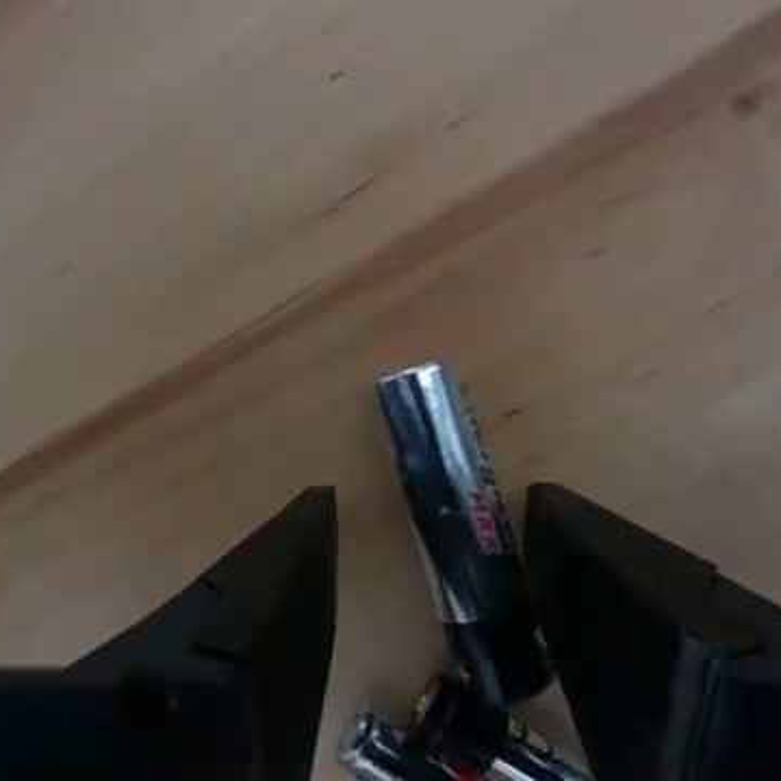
Input: What is the real-world size of the dark battery @ (x=474, y=562) at its longest? (in cm) A rough figure will do. Digits only.
Output: 5
Input: Check whether the width of the dark battery @ (x=474, y=562) is under 3 centimeters.
Output: Yes.
